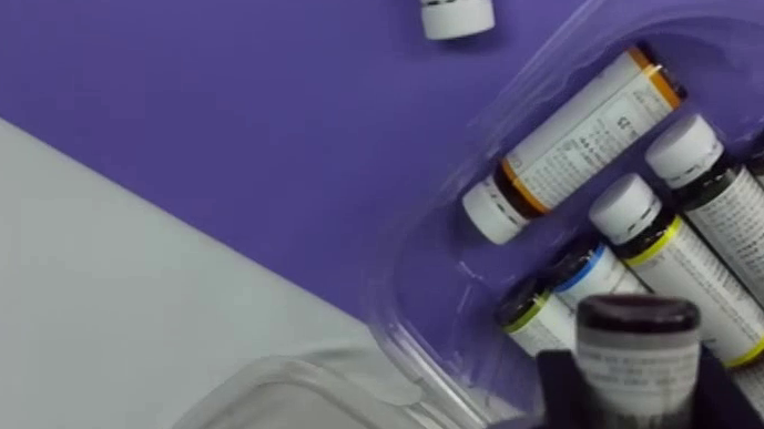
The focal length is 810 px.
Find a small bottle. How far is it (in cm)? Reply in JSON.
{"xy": [662, 248], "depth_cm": 26.8}
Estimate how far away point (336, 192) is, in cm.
29.2
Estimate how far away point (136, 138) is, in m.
0.288
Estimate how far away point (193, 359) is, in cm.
32.5
